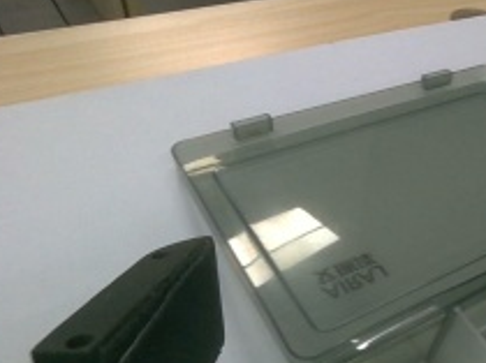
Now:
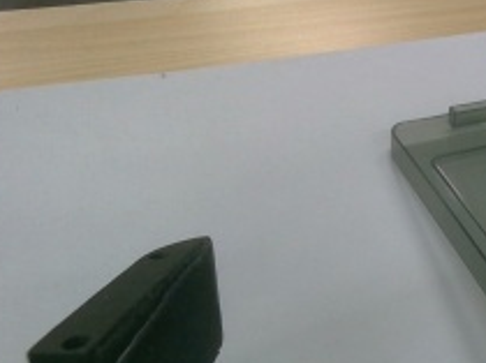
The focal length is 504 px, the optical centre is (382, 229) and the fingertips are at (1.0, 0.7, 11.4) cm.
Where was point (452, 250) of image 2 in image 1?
[223, 245]
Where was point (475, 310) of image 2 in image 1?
[232, 293]
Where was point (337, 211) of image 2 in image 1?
[120, 225]
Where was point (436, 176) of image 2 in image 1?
[214, 186]
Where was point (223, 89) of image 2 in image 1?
[14, 125]
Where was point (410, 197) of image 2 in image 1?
[190, 206]
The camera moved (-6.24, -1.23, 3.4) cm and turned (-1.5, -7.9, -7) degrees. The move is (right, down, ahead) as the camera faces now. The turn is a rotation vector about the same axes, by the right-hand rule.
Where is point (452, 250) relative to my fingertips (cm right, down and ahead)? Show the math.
In image 1: (223, 245)
Lens distortion: small
With the camera's turn undone = (223, 245) rotated by (1.5, 7.9, 7) degrees = (297, 217)
Shift in x = 297 - 452 = -155 px
Pixels from centre = 297 - 382 = -85 px
Depth = (focal length × move right - pixels from centre × move ahead) / shift = (504 × (-6.24) - (-85) × 3.4) / (-155) = (-3144.96 - (-289)) / (-155) = -2855.96 / (-155) = 18.4 cm
Right of the camera = (x - centre x) × depth / focal length = (452 - 382) × 18.4 / 504 = 2.6 cm
Down from the camera = (y - centre y) × depth / focal length = (250 - 229) × 18.4 / 504 = 0.8 cm
Offset = (right, down, depth) - fingertips = (2.6, 0.8, 18.4) - (1.0, 0.7, 11.4) = (1.6, 0.1, 7.0) cm
Would the fingertips close on that exact spot? no
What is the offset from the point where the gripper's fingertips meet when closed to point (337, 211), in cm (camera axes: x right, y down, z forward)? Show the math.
In image 1: (120, 225)
Lens distortion: small
With the camera's turn undone = (120, 225) rotated by (1.5, 7.9, 7) degrees = (205, 186)
Shift in x = 205 - 337 = -132 px
Pixels from centre = 205 - 382 = -177 px
Depth = (focal length × move right - pixels from centre × move ahead) / shift = (504 × (-6.24) - (-177) × 3.4) / (-132) = (-3144.96 - (-601.8)) / (-132) = -2543.16 / (-132) = 19.3 cm
Right of the camera = (x - centre x) × depth / focal length = (337 - 382) × 19.3 / 504 = -1.7 cm
Down from the camera = (y - centre y) × depth / focal length = (211 - 229) × 19.3 / 504 = -0.7 cm
Offset = (right, down, depth) - fingertips = (-1.7, -0.7, 19.3) - (1.0, 0.7, 11.4) = (-2.7, -1.4, 7.9) cm
Would the fingertips close on that exact spot? no
